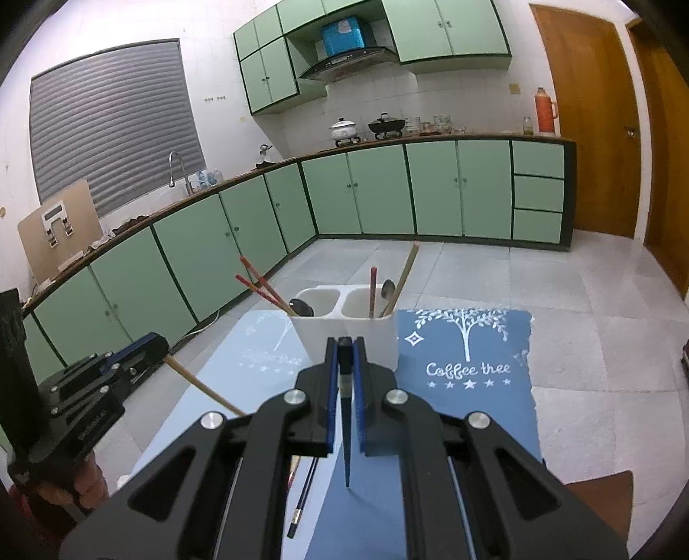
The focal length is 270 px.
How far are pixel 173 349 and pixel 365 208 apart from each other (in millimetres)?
1737

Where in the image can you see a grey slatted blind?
[114, 123]

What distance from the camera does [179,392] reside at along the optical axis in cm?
107.9

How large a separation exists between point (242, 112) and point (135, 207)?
139.2 centimetres

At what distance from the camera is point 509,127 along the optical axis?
1560 mm

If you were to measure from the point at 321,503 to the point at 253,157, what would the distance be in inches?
106.20

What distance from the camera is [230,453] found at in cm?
6.0

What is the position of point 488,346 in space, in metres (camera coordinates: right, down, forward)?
(0.235, 0.109, 0.380)

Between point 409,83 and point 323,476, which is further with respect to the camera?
point 409,83

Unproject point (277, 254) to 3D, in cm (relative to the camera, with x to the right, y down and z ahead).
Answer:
(-52.3, -19.8, 202.8)

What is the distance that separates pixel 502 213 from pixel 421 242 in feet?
2.18

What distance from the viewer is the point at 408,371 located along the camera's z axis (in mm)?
383

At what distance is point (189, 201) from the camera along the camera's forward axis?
134.0 centimetres

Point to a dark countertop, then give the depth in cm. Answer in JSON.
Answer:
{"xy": [430, 138], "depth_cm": 151.2}

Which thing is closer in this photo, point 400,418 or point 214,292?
point 400,418

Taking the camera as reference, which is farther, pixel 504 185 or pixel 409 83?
pixel 409 83

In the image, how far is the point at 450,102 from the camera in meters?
1.70

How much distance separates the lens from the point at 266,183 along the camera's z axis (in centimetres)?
185.3

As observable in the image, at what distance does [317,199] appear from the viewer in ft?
7.37
